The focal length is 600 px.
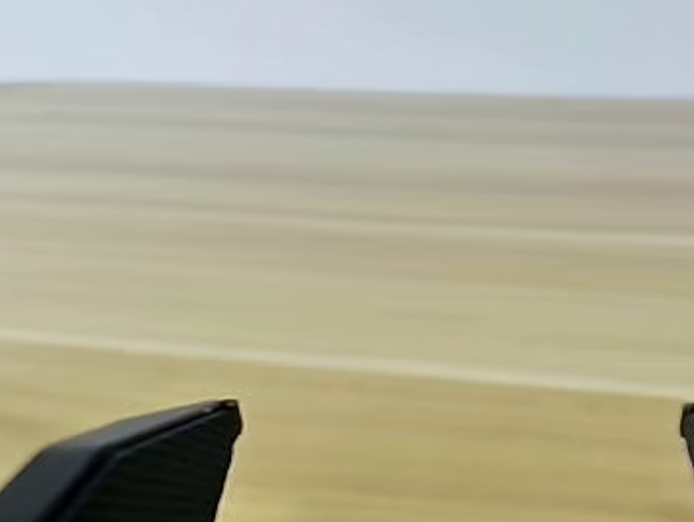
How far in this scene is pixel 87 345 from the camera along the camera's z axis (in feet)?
0.711

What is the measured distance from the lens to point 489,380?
0.558 ft

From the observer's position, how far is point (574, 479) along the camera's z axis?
12.9 centimetres

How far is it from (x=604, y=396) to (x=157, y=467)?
124 mm

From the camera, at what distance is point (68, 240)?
0.306 m

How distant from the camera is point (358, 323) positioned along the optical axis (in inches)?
8.37

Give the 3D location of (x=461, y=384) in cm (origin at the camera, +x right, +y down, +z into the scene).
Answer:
(3.3, 3.6, 16.9)

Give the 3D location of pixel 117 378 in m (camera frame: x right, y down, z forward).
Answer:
(-0.069, 0.037, 0.195)

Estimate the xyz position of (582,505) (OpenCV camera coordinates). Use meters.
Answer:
(0.052, 0.054, 0.121)

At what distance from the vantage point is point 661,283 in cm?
21.6

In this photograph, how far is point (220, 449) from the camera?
95mm

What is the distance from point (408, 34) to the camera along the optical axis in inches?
21.23

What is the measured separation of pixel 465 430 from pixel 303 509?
4.6cm

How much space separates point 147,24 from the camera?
0.615 metres
